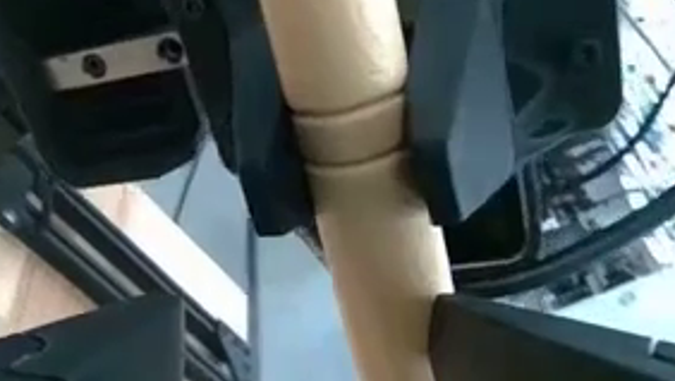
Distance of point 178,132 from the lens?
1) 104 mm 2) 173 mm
2)
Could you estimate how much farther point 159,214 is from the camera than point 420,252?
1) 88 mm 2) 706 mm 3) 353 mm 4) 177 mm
2)
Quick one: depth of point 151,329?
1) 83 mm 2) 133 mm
1)
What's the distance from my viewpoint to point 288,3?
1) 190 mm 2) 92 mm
2)
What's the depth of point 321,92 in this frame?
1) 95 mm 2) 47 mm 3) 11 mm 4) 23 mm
1)
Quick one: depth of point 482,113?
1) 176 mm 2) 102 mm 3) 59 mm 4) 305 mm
2)
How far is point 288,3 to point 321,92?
11 mm
